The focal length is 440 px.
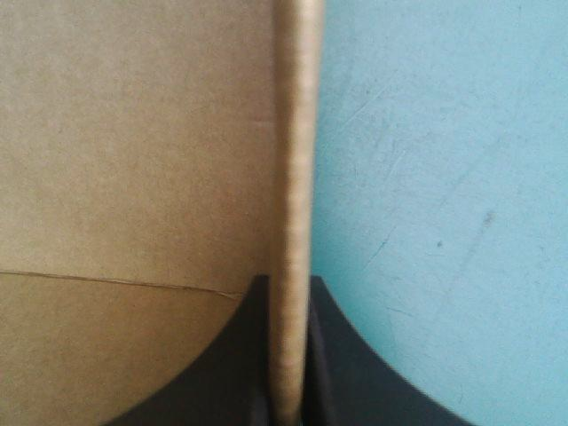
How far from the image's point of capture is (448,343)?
0.30m

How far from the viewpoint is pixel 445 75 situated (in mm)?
306

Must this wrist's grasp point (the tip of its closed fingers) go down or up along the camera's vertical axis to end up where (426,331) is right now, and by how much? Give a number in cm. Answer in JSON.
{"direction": "down", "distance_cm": 6.3}

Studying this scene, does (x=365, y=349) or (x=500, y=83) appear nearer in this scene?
(x=365, y=349)

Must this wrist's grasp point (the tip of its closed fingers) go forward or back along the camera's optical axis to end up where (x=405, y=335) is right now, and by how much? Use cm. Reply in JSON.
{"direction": "forward", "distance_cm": 18.2}

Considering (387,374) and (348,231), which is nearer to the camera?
(387,374)

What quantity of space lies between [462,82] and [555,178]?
9.0 centimetres

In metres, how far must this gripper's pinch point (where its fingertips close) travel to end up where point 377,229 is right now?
0.20

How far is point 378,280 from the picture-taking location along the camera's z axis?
30.6 centimetres

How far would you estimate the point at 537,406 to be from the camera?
29.7 centimetres

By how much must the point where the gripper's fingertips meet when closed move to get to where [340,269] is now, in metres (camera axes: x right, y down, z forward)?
(0.039, 0.022, 0.186)

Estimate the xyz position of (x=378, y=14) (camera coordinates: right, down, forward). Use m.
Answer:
(0.067, -0.125, 0.310)

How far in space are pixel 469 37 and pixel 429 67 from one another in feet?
0.11

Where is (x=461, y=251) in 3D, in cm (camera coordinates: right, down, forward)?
(12.3, 4.1, 30.4)

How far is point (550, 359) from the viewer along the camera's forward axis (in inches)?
11.72

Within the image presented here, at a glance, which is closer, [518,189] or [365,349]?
[365,349]

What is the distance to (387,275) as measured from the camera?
306mm

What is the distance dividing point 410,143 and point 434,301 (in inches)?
4.35

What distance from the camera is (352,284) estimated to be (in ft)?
1.01

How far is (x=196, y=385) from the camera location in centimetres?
7.0

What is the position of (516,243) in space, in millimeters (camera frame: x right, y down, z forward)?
(159, 35, 301)

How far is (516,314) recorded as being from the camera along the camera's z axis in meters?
0.30

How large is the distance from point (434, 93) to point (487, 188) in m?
0.07

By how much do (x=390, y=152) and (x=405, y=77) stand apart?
0.174 feet

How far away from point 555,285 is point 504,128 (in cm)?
11.2
